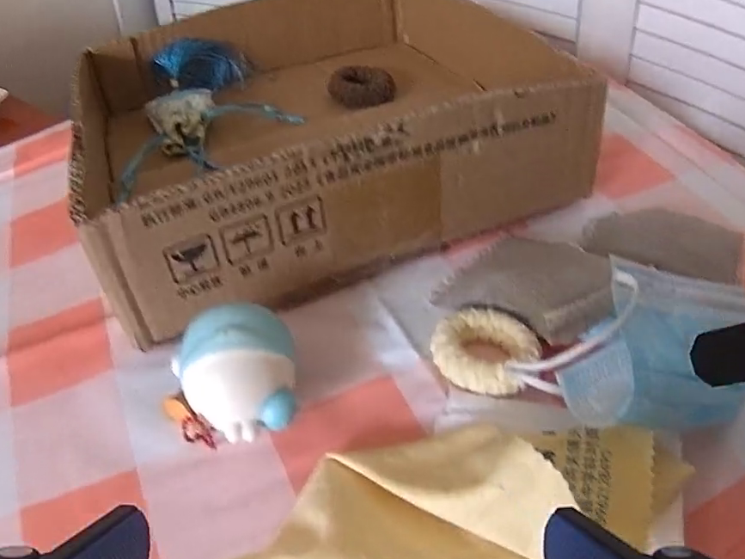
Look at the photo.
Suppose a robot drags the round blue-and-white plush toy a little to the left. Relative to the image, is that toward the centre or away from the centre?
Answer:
away from the centre
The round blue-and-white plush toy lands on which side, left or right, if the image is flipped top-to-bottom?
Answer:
left
